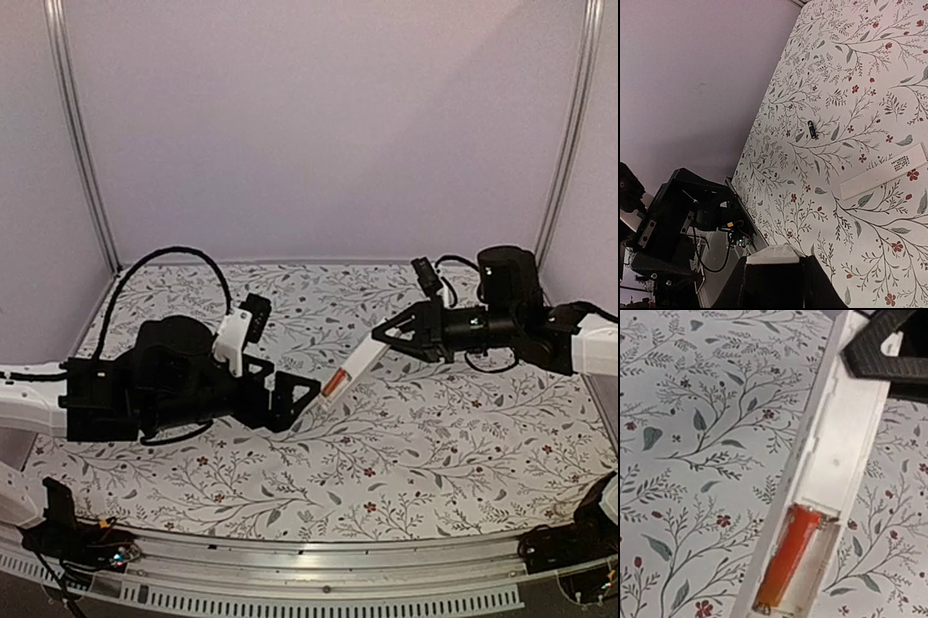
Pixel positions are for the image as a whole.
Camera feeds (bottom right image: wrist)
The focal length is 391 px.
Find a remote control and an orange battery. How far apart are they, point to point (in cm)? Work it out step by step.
Remote control: pixel (836, 449), depth ≈ 15.5 cm
Orange battery: pixel (791, 555), depth ≈ 14.8 cm
Difference in the image plane ≈ 4.6 cm
Depth difference = 15.5 - 14.8 = 0.7 cm
Total distance = √(difference in the image plane² + depth difference²) = √(4.6² + 0.7²) = 4.7 cm
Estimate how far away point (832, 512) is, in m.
0.154
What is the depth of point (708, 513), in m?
0.360
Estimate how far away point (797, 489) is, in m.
0.152
